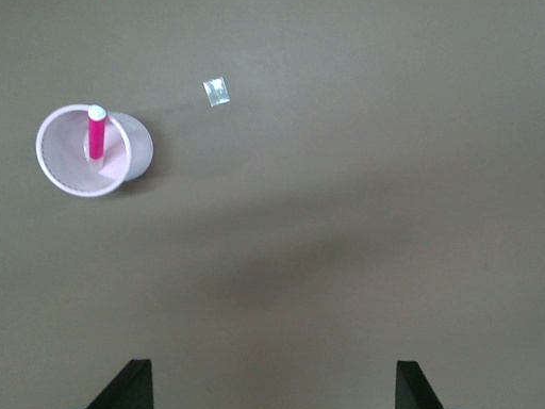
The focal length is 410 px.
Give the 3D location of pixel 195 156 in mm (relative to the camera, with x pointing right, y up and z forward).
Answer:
(-94, 60, 520)

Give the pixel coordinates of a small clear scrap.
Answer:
(214, 93)

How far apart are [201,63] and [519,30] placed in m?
0.399

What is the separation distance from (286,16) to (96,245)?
0.368 meters

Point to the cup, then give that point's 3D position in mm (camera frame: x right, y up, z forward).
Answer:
(65,160), at (-223, 48, 462)

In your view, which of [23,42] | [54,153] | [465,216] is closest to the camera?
[54,153]

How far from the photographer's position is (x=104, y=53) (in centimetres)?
49.6

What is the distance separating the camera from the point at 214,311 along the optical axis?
1.827ft

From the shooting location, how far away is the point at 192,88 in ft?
1.657

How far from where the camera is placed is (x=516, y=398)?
596 millimetres

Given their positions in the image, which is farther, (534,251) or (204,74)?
(534,251)

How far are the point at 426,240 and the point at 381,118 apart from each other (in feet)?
0.574

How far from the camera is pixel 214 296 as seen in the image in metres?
0.553

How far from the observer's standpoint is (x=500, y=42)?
1.645ft

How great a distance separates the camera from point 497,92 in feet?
1.682

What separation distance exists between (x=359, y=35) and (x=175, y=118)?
24.5 cm

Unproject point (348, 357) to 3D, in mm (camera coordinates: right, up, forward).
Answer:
(108, -217, 575)

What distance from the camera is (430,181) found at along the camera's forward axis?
0.532m

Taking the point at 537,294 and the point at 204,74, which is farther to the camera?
the point at 537,294

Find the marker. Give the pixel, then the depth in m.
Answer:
(95,133), 0.425 m
